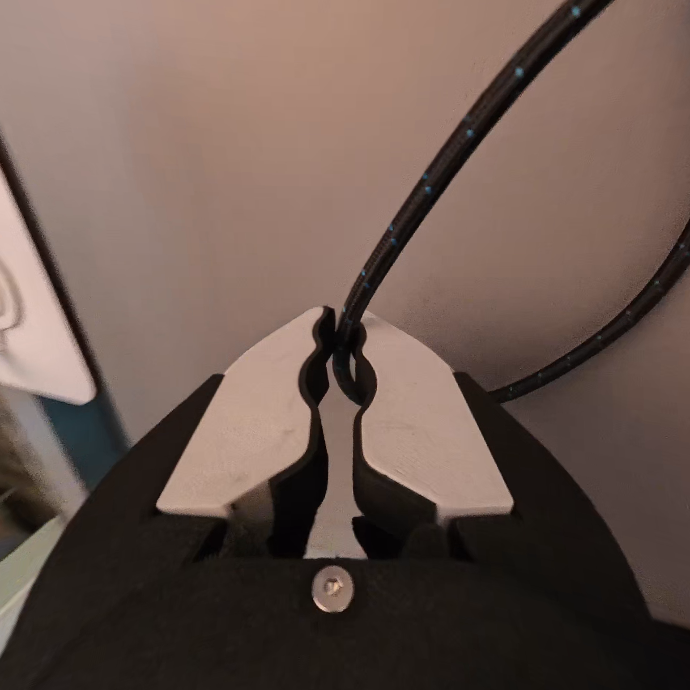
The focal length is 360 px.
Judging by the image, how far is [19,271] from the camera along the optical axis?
27.2 centimetres

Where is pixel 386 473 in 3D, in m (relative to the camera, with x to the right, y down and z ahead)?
(0.008, 0.025, 0.070)

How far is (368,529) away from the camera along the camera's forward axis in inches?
10.55

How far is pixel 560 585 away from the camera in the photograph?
0.178 feet

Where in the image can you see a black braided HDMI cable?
(463, 141)

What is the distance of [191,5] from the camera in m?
0.150

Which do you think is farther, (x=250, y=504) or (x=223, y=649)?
(x=250, y=504)

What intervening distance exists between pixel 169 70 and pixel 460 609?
22.4 cm

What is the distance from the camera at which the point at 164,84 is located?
0.559 feet

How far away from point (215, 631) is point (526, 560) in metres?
0.046

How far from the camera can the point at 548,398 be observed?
177 mm

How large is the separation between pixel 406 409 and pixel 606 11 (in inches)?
5.47

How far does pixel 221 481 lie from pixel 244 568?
20 millimetres

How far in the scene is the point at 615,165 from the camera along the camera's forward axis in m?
0.127

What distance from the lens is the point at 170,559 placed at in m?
0.057

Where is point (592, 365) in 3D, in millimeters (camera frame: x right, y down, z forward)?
(111, 9, 162)
